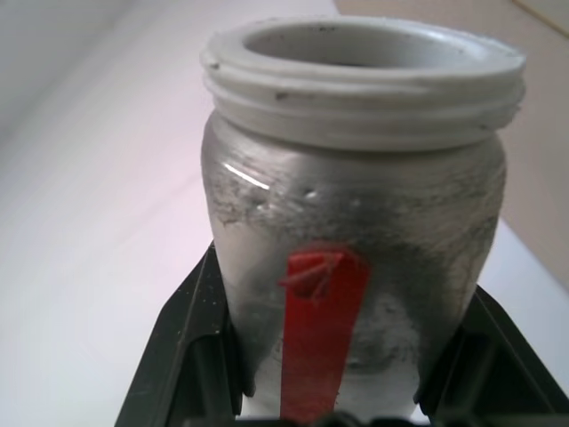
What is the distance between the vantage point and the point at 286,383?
6.2cm

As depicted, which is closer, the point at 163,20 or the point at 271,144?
the point at 271,144

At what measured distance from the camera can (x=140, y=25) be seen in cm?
82.7

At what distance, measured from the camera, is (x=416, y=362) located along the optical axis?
0.200ft

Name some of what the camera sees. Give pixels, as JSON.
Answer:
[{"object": "jar", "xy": [356, 222]}]

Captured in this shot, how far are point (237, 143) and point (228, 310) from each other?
0.030 meters

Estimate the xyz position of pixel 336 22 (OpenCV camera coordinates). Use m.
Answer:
(0.009, -0.034, 0.061)

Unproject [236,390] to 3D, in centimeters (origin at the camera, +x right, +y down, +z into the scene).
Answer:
(-0.9, 3.4, 6.7)

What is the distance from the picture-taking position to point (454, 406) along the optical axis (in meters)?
0.064

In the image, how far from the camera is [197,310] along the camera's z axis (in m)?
0.064

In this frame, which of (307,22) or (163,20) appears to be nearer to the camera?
(307,22)

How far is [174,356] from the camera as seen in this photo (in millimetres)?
56

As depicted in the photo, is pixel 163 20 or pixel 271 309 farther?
pixel 163 20

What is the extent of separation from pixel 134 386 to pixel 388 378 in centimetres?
4.2

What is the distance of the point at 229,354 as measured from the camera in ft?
0.206

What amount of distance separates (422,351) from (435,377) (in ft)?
0.037

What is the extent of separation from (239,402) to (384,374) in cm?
2.9

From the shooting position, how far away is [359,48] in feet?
0.203
